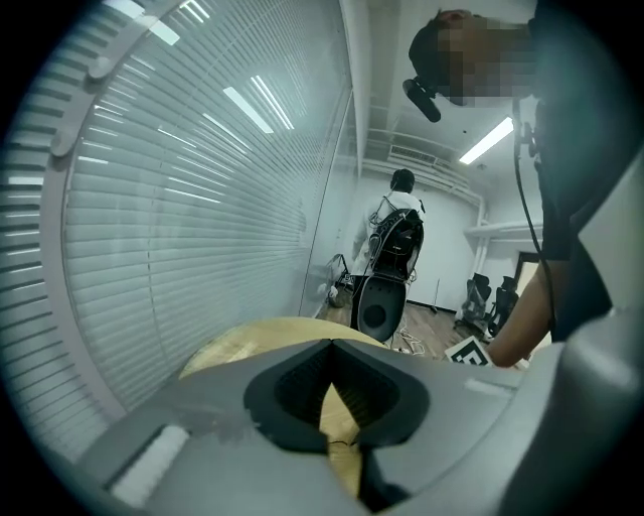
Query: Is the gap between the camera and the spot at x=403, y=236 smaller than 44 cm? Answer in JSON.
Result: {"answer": false}
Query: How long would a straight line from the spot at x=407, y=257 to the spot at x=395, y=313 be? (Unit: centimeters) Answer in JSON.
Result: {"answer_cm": 42.4}
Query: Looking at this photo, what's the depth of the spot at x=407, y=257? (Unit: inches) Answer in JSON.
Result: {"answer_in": 38.2}
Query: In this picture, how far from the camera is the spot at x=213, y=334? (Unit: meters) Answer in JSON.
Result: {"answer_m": 0.364}
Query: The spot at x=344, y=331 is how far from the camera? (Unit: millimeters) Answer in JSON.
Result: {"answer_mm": 519}
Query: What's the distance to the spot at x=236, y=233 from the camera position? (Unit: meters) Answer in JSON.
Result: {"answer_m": 0.390}
